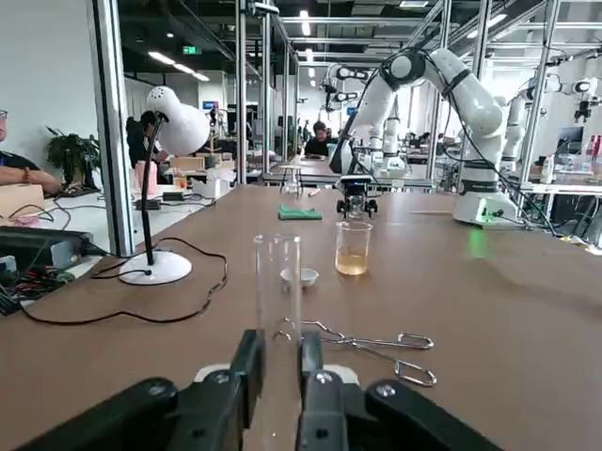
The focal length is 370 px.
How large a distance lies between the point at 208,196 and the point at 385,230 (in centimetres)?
87.4

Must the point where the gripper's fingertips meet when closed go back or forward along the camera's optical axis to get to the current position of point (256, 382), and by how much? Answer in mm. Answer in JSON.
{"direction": "back", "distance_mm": 24}

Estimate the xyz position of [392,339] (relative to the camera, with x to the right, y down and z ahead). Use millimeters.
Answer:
(129, 156, 520)

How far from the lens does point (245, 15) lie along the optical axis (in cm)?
183.9

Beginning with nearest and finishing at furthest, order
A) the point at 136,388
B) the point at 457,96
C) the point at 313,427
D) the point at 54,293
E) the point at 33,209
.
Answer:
the point at 313,427 < the point at 136,388 < the point at 54,293 < the point at 457,96 < the point at 33,209

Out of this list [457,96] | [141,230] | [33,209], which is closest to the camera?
[141,230]

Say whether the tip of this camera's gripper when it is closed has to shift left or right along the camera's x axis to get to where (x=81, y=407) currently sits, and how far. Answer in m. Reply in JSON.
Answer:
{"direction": "left", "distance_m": 0.221}

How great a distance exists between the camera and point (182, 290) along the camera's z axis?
0.661m

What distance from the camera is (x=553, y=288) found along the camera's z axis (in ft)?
2.333

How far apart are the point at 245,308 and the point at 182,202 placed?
1.029m

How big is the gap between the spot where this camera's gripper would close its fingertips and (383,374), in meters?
0.330

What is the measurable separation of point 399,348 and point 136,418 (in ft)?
1.493

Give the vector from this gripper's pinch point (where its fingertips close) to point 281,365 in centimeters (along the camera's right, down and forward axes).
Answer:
(0.0, 0.3, -1.3)

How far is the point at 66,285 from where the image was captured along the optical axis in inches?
26.35

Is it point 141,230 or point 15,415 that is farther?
point 141,230

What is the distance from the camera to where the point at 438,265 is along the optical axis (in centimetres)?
82.8

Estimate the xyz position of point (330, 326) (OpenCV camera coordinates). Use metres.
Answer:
(0.042, 0.145, 0.550)

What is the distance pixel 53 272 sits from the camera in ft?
2.277

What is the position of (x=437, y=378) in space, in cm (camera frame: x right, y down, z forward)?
(16.3, 17.9, 43.8)

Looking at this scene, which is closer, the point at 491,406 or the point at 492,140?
the point at 491,406

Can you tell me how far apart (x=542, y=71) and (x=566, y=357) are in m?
2.823

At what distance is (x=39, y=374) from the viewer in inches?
16.68

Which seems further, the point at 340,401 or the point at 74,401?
the point at 74,401

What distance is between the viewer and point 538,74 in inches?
103.37

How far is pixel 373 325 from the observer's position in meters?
0.558

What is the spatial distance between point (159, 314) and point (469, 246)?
31.47 inches

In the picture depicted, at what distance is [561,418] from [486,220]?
3.062 ft
